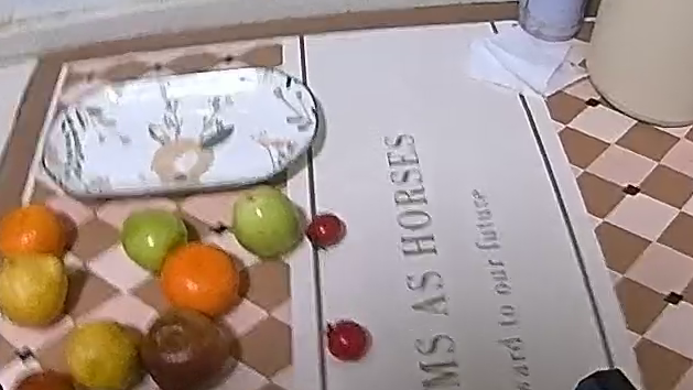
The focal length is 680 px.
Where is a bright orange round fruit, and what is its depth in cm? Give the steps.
Location: (202, 279)
Edge pixels: (162, 266), (241, 289)
Apparent span = sqrt((241 - 162)^2 + (289 - 266)^2) = 82 px
True span ≈ 6.7 cm
Depth = focal length * true span / apparent span = 680 * 6.7 / 82 = 55.6 cm
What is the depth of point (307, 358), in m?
0.517
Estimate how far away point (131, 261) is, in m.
0.595
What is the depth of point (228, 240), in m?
0.601
